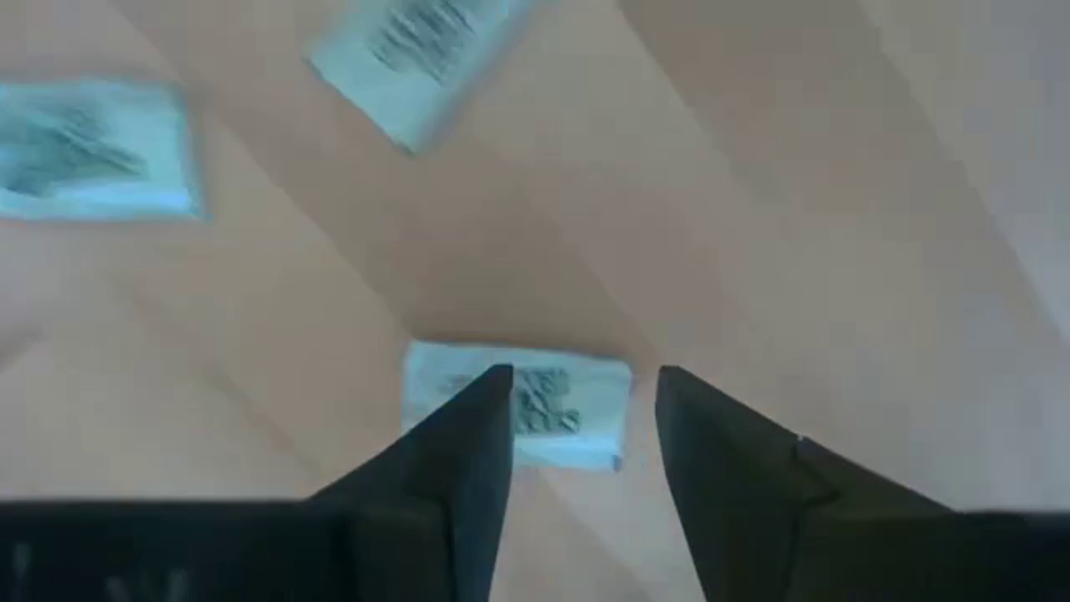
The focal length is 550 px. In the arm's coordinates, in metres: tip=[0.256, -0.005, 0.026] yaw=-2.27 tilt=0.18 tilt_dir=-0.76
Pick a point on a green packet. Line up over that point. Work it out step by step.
Green packet: at (94, 132)
Spot straight below the gripper: (571, 340)
Offset right in the picture ≈ -0.118 m
Offset up in the picture ≈ 0.055 m
Picture right, in the arm's axes = (cos(yaw), sin(yaw)) = (cos(-2.27), sin(-2.27)) = (-0.644, -0.765)
Picture up, in the arm's axes = (-sin(yaw), cos(yaw)) = (0.765, -0.644)
Move = offset right × picture right + offset up × picture up = -0.118 × (-0.644, -0.765) + 0.055 × (0.765, -0.644) = (0.118, 0.055) m
Target = tip + move = (0.256, -0.005) + (0.118, 0.055) = (0.374, 0.050) m
Length of the move = √(0.118² + 0.055²) = 0.130 m
Lined up before moving (within 0.02 m)? 0.130 ≥ 0.02, so no
